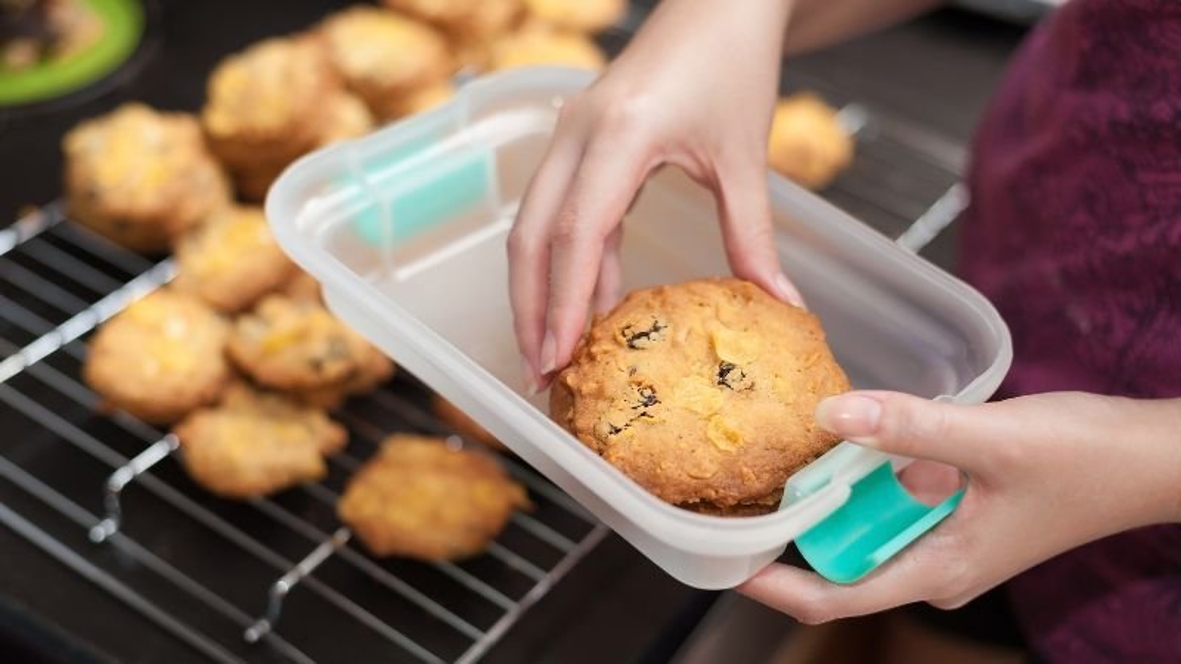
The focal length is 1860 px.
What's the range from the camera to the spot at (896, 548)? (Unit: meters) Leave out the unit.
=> 0.501
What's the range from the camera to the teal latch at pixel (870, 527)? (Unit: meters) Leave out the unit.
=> 0.506
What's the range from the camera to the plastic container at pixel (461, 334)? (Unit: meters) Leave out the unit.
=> 0.598
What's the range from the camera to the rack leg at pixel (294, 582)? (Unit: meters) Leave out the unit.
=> 0.631
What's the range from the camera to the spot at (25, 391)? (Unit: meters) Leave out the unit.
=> 0.695
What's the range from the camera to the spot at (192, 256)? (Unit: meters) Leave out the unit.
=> 0.731
